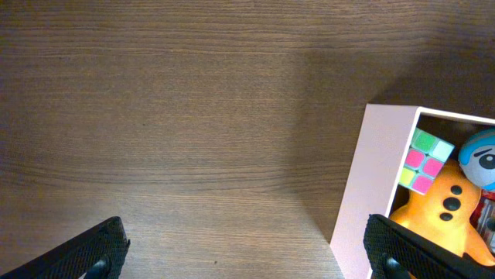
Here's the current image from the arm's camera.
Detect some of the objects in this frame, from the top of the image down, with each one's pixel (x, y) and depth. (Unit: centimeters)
white box: [386, 133], 23.7 cm
colorful puzzle cube: [427, 153], 24.3 cm
orange plush toy: [442, 215], 24.9 cm

